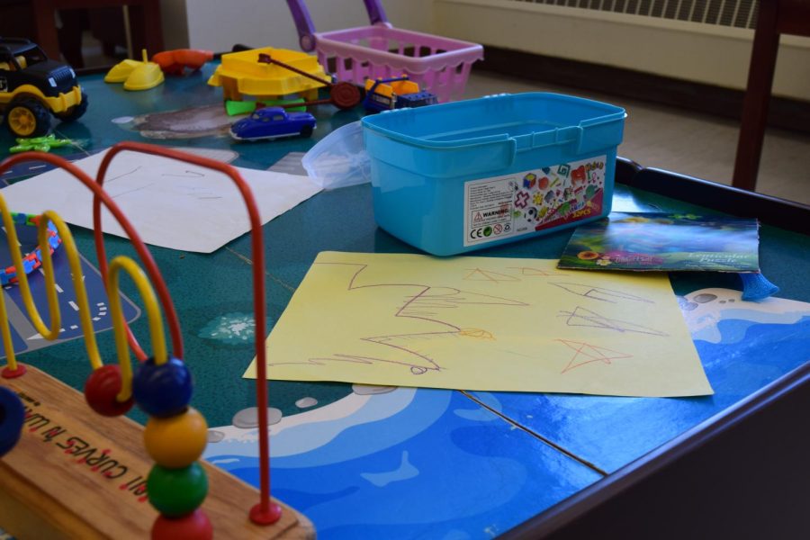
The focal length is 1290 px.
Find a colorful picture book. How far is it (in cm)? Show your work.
Position in the image: (664, 243)
Edges: (565, 248), (758, 243)
Size in the image = sqrt((758 - 565)**2 + (248 - 243)**2) = 193 px
Physical size ~ 14.9 cm
Depth = focal length * physical size / size in the image = 1290 * 14.9 / 193 = 99.6 cm
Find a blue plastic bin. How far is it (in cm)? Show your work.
Position in the image: (492, 168)
Edges: (372, 184), (615, 152)
Size in the image = sqrt((615 - 372)**2 + (184 - 152)**2) = 245 px
Physical size ~ 19.1 cm
Depth = focal length * physical size / size in the image = 1290 * 19.1 / 245 = 100.6 cm
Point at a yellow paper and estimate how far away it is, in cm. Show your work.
Position in the image: (482, 328)
Edges: (281, 317), (691, 342)
Size in the image = sqrt((691 - 281)**2 + (342 - 317)**2) = 411 px
Physical size ~ 28.3 cm
Depth = focal length * physical size / size in the image = 1290 * 28.3 / 411 = 88.8 cm
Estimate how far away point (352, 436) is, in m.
0.777
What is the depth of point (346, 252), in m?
1.006
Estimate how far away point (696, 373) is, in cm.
83.2
